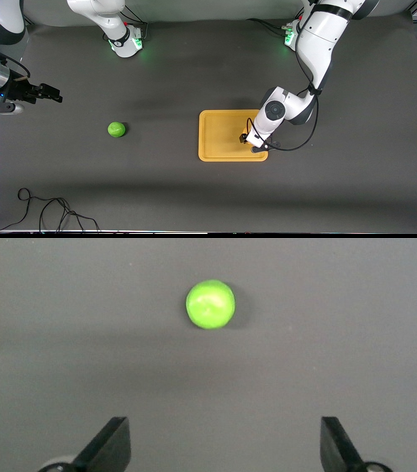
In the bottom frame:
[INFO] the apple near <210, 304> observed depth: 0.490 metres.
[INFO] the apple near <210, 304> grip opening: 0.077 metres.
